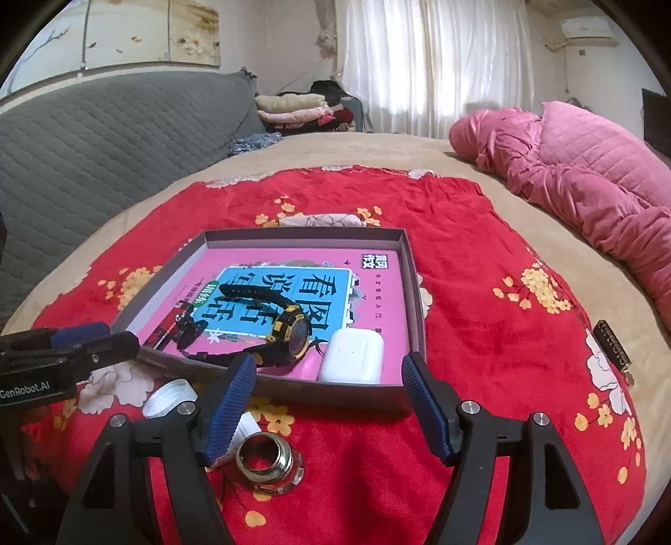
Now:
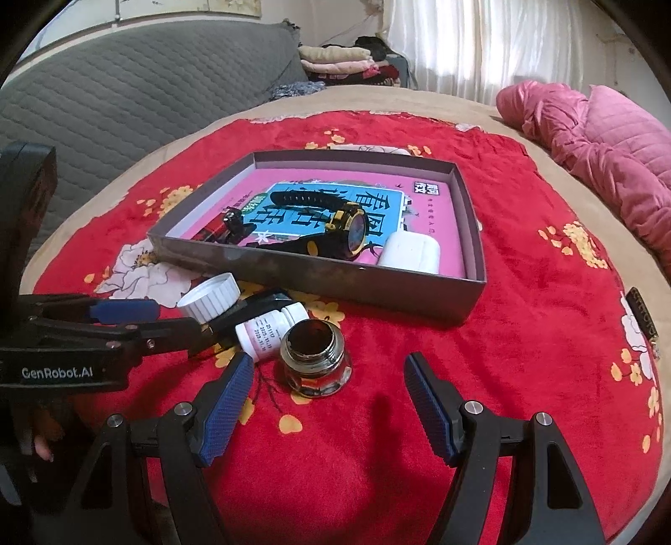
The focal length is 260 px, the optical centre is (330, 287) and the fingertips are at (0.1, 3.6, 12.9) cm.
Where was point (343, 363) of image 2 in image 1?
[294, 468]
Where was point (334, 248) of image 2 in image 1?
[277, 357]
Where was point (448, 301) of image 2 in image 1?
[390, 401]
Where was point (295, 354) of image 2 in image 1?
[248, 467]
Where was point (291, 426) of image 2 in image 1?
[256, 521]
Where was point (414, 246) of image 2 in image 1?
[355, 347]
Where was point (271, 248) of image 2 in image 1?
[219, 361]
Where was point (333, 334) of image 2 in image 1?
[279, 448]
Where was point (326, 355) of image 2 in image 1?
[275, 467]
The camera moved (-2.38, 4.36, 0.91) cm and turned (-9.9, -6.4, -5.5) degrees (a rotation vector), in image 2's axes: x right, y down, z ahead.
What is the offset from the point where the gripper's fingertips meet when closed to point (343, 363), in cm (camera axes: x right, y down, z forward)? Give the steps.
In image 1: (294, 468)
Lens distortion: too large to triangulate
Depth ≈ 13.8 cm
Right of the camera ≈ 0.7 cm
Down from the camera ≈ 4.2 cm
From the fingertips = (right, down, depth) − fingertips = (0.7, 4.2, 13.8) − (0.1, 3.6, 12.9) = (0.6, 0.6, 0.9) cm
Between the fingers? maybe
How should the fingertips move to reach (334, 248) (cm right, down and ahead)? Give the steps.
In image 1: (277, 357)
Lens distortion: small
Corrected for the turn = (277, 357) rotated by (9.9, 6.4, 5.5) degrees = (304, 306)
Disparity in y = 306 − 248 = 58 px
Pixels from centre = 306 − 287 = 19 px
Depth = (focal length × move down − pixels from centre × move ahead) ÷ disparity = (260 × 4.36 − 19 × 0.91) ÷ 58 = (1133.6 − 17.29) ÷ 58 = 1116.31 ÷ 58 = 19.2 cm
Right of the camera = (x − centre x) × depth ÷ focal length = (334 − 330) × 19.2 ÷ 260 = 0.3 cm
Down from the camera = (y − centre y) × depth ÷ focal length = (248 − 287) × 19.2 ÷ 260 = -2.9 cm
From the fingertips = (right, down, depth) − fingertips = (0.3, -2.9, 19.2) − (0.1, 3.6, 12.9) = (0.2, -6.5, 6.3) cm
Between the fingers? no
